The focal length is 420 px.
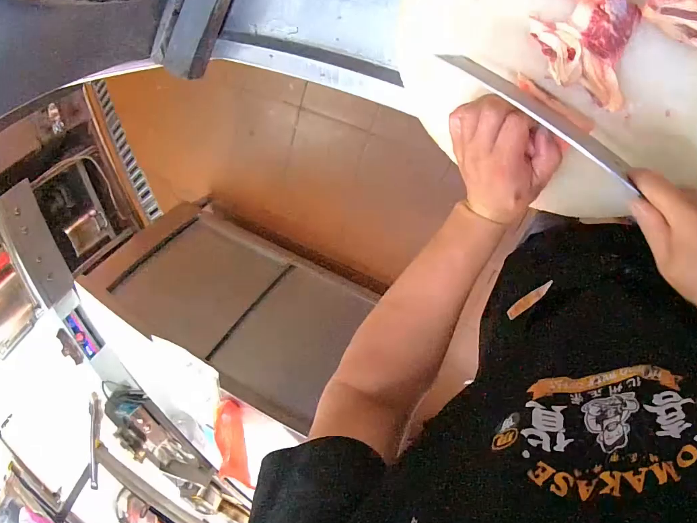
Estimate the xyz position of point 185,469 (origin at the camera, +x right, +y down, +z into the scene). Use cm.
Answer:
(-133.2, 143.2, 266.1)

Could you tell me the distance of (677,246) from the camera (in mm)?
228

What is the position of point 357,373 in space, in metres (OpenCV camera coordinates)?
(0.007, 0.101, 0.368)

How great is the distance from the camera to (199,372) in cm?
120.4

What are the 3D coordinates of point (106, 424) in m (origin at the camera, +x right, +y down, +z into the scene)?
(-1.719, 0.946, 2.294)

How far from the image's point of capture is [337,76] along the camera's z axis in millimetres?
506

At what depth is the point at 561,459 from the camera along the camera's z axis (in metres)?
0.21

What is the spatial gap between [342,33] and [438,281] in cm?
35.0

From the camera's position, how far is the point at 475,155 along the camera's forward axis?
1.175ft

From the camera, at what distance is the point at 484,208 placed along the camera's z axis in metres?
0.38

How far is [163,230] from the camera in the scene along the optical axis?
1551 millimetres

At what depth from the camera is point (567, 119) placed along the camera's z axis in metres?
0.33

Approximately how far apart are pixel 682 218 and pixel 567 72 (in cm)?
18.7

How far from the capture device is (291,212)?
1524 millimetres
